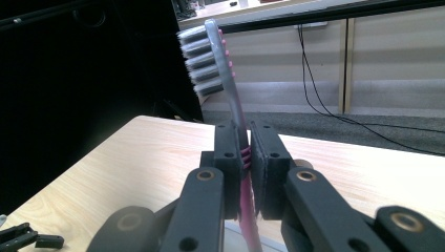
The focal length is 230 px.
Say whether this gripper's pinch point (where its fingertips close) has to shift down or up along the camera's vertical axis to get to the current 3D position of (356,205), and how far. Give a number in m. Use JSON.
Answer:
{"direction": "down", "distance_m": 0.105}

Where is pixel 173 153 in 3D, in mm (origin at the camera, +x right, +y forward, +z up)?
(-112, 528, -65)

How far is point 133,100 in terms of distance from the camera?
1.630m

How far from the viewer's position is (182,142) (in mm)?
557

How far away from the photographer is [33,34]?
114.3 centimetres

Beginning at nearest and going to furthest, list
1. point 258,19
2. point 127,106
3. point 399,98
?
point 258,19 → point 399,98 → point 127,106

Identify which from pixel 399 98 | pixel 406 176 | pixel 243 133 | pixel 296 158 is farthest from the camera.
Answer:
pixel 399 98

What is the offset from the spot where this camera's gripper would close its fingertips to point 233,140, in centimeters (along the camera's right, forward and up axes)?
(-0.4, -2.5, 0.1)

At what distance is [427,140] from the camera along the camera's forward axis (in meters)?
1.133

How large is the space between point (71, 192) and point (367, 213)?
22.83 inches

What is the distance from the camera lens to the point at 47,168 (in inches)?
49.83

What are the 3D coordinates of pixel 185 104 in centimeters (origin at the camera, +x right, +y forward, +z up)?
(-26.2, 162.7, 15.1)

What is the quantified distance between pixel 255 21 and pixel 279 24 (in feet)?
0.347

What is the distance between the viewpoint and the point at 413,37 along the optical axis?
1.037 meters

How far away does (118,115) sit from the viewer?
156.1 cm

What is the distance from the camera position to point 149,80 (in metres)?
1.580

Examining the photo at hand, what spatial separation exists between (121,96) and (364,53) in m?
1.487

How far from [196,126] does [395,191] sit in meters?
0.424

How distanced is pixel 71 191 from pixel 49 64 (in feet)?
3.349

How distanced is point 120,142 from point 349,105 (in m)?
1.385

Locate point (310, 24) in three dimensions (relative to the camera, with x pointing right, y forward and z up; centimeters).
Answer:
(46.7, 120.4, 53.6)

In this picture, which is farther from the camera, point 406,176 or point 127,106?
point 127,106

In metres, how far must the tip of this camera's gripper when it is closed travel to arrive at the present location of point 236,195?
0.037

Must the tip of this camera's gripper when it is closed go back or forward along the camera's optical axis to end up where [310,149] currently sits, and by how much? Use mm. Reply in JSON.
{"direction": "forward", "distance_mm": 310}

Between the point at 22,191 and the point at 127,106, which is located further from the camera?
the point at 127,106

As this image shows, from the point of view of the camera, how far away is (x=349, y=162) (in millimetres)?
375
